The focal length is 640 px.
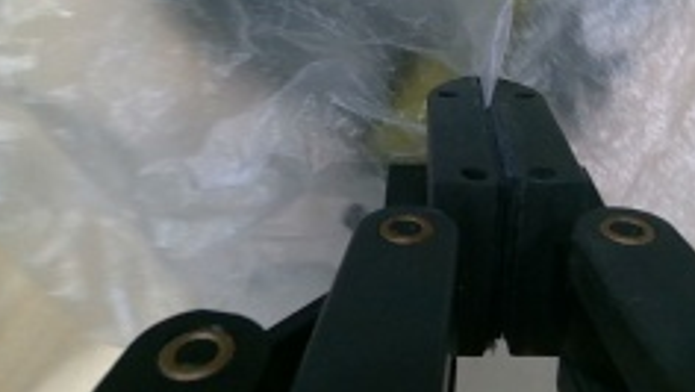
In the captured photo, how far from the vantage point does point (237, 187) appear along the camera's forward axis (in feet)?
0.581

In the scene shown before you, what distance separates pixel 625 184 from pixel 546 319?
8.3cm

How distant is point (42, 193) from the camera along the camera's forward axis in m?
0.192

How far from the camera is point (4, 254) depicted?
19.6 cm

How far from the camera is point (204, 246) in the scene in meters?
0.178

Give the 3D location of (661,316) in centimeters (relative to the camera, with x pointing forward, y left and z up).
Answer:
(5.9, -3.0, -1.2)

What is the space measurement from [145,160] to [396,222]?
123mm

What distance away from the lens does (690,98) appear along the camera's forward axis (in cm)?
15.2

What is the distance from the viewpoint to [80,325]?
186 millimetres

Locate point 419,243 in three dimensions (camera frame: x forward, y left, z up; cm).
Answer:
(7.4, -0.9, -0.5)

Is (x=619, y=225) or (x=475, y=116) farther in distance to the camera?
(x=475, y=116)

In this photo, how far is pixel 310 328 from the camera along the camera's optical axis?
74mm

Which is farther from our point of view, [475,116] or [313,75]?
[313,75]

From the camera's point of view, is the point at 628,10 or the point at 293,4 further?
the point at 293,4

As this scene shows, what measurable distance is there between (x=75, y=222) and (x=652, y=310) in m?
0.165

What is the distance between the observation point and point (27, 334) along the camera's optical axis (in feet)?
0.623

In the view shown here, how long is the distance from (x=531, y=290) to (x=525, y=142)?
0.82 inches

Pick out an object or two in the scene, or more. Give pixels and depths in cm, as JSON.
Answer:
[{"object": "bag", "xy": [181, 1], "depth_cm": 19.0}]
